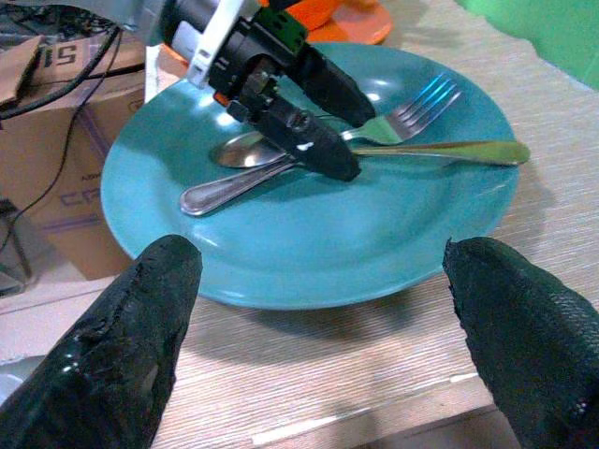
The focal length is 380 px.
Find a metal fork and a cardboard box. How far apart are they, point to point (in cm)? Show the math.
Metal fork: at (391, 128), depth ≈ 23.3 cm
Cardboard box: at (69, 217), depth ≈ 86.1 cm
Offset across the image ≈ 58.0 cm
Depth offset = 86.1 − 23.3 = 62.8 cm
Straight-line distance = √(offset across the image² + depth offset²) = √(58.0² + 62.8²) = 85.5 cm
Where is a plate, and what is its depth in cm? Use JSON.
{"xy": [311, 240], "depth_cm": 19.2}
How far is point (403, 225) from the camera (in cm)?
18.6
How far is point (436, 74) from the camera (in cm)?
24.1
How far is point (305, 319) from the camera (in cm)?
17.1
